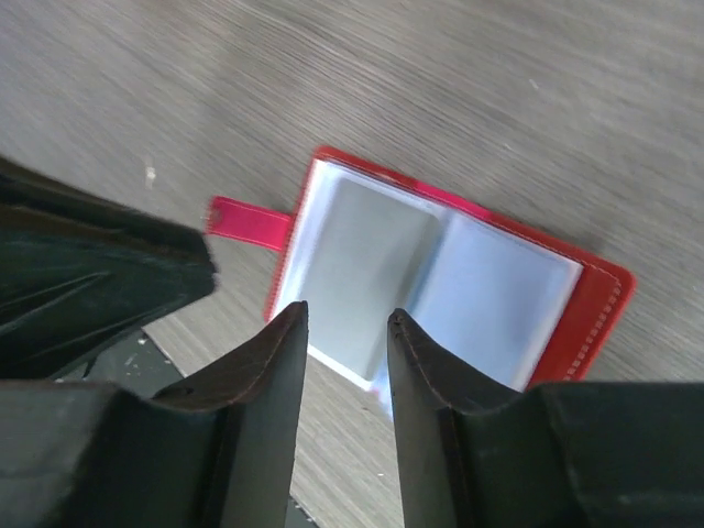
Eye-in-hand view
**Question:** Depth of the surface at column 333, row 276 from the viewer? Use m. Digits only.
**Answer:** 0.224

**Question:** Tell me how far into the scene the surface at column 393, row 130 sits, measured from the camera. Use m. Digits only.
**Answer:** 0.204

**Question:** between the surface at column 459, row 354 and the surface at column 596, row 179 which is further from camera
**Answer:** surface at column 459, row 354

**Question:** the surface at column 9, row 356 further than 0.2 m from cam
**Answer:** No

